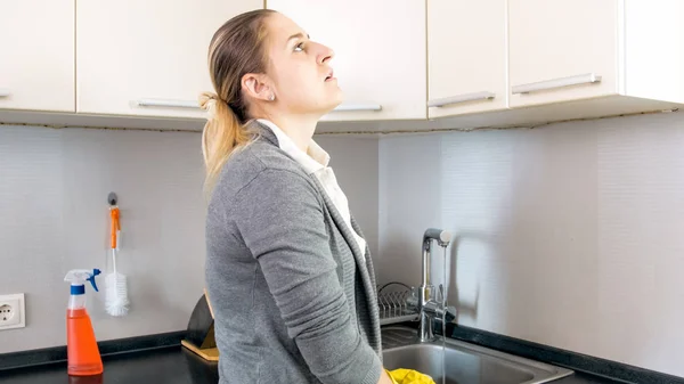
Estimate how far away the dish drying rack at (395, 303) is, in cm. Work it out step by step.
Edge pixels: (397, 281), (397, 323)
Actual size across the view ≈ 13.1 cm
Size in pixels = 323 - 281 = 42 px
Focal length ≈ 690 px
Distance = focal length * actual size / size in pixels = 690 * 13.1 / 42 = 215.2 cm
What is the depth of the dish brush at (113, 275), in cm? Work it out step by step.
Edge pixels: (116, 194), (116, 316)
Actual size across the view ≈ 32.5 cm
Size in pixels = 316 - 194 = 122 px
Distance = focal length * actual size / size in pixels = 690 * 32.5 / 122 = 183.8 cm
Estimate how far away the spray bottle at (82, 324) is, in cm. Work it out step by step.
Edge pixels: (82, 269), (84, 376)
Actual size across the view ≈ 26.3 cm
Size in pixels = sqrt((84 - 82)^2 + (376 - 269)^2) = 107 px
Distance = focal length * actual size / size in pixels = 690 * 26.3 / 107 = 169.6 cm
